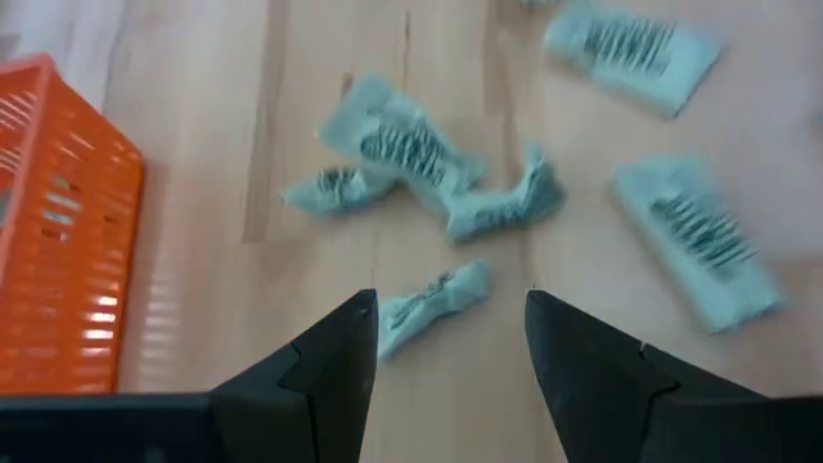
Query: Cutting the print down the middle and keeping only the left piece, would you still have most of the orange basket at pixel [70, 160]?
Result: yes
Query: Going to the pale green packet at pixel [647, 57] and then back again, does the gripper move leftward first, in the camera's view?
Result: no
